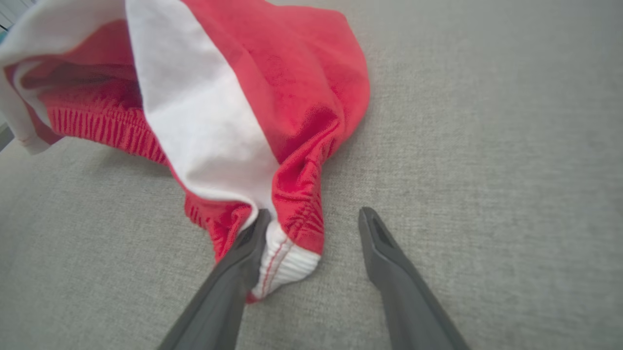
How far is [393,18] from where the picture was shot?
0.560 ft

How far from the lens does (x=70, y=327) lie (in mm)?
117

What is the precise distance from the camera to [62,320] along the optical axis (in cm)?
12.0

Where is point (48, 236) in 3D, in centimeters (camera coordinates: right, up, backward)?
(-18.9, -3.1, -16.4)

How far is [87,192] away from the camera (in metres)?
0.174

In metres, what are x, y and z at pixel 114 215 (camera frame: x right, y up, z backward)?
(-0.130, -0.015, -0.155)

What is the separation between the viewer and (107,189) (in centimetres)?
16.9

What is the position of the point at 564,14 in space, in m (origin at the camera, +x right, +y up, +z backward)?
(0.142, 0.100, -0.123)

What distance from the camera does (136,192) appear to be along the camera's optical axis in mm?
158

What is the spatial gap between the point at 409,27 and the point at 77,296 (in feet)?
0.858

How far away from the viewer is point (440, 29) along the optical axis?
14.9 cm

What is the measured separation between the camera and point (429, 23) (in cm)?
15.6

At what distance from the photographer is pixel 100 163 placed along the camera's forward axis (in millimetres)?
188
